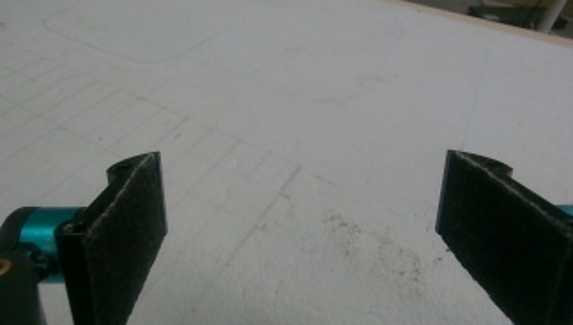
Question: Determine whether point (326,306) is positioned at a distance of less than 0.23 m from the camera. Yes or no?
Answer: Yes

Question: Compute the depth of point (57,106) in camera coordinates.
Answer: 23.3 cm

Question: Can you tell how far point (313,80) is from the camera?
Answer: 27.8 cm

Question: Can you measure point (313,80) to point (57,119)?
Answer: 17.1 cm

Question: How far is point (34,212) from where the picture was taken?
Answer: 7.5 cm

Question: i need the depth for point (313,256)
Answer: 17.1 cm

